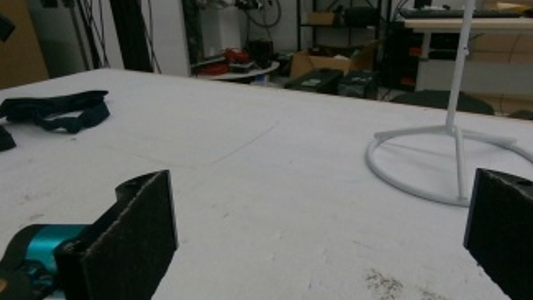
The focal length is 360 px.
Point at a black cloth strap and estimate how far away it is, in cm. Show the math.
Pixel: (40, 111)
Edge pixels: (7, 119), (107, 109)
Size in pixels = √((107 - 7)² + (119 - 109)²) = 100 px
Real size ≈ 11.3 cm
Depth = focal length · real size / size in pixels = 360 · 11.3 / 100 = 40.7 cm
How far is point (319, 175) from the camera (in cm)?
27.9
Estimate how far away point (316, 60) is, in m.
2.628
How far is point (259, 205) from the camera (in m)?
0.245
